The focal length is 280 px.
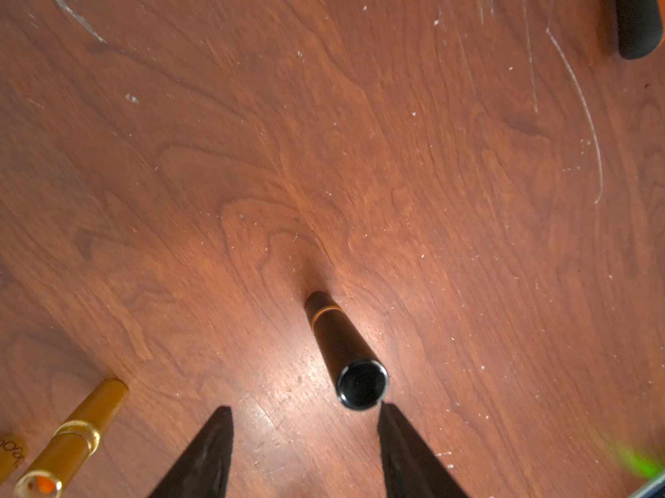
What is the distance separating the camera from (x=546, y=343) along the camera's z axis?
0.764 feet

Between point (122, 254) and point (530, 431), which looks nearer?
point (122, 254)

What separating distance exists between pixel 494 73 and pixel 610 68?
0.09m

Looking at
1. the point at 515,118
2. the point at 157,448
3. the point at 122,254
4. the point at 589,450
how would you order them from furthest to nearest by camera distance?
the point at 589,450 > the point at 515,118 > the point at 157,448 > the point at 122,254

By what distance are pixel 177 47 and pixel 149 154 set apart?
0.174 feet

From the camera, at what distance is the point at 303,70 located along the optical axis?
0.16 meters

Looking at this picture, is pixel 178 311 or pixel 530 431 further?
pixel 530 431

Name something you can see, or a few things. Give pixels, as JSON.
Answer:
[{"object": "black lipstick", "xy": [341, 345]}]

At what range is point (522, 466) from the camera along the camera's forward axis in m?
0.25

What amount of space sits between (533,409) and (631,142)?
0.660 feet

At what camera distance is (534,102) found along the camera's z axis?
0.20 metres

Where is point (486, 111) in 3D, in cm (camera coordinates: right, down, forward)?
(9.6, -8.1, 18.8)

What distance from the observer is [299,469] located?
0.19 meters

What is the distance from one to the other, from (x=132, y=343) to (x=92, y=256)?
52mm

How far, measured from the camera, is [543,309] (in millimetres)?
226

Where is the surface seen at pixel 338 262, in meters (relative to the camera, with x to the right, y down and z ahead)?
(0.003, 0.009, 0.178)

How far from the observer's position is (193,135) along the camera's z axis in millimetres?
147

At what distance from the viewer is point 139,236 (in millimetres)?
147
